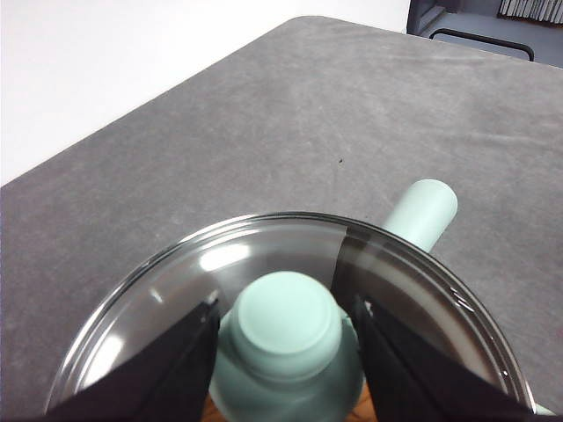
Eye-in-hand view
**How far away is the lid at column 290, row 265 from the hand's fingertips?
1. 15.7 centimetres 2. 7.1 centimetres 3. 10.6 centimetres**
2

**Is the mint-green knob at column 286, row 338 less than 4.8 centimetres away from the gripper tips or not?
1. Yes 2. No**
1

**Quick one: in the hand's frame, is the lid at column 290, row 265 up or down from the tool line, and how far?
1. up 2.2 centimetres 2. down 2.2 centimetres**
2

